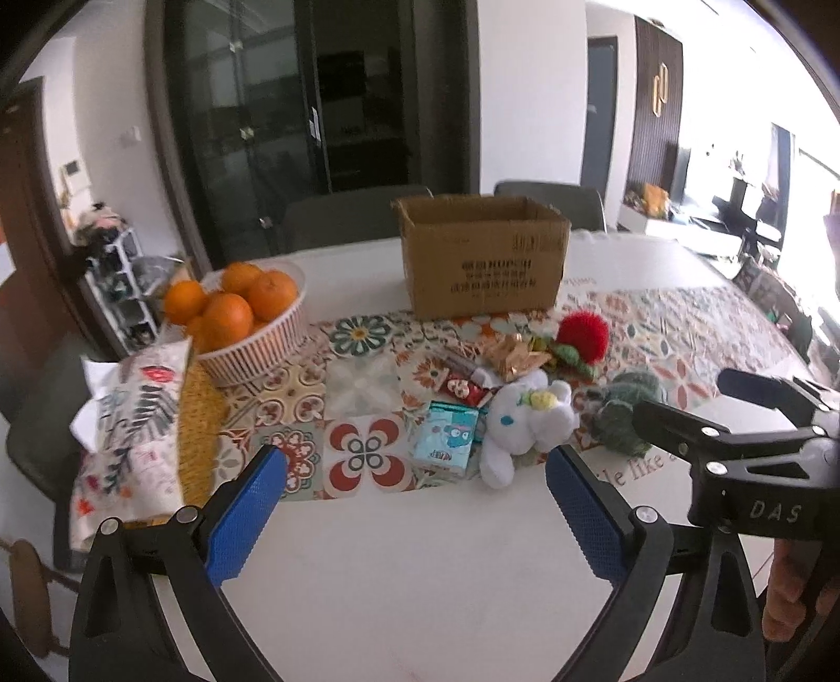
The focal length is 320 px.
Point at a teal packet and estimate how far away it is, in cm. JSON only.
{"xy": [446, 436], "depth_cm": 30.6}
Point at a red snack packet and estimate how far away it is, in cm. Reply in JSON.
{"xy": [462, 391], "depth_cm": 36.2}
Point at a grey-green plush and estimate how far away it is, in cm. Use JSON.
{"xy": [625, 414], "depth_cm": 27.5}
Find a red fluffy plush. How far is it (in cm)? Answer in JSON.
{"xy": [583, 335], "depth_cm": 36.3}
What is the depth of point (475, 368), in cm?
38.4
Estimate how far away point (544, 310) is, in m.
0.50
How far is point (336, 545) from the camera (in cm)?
25.5
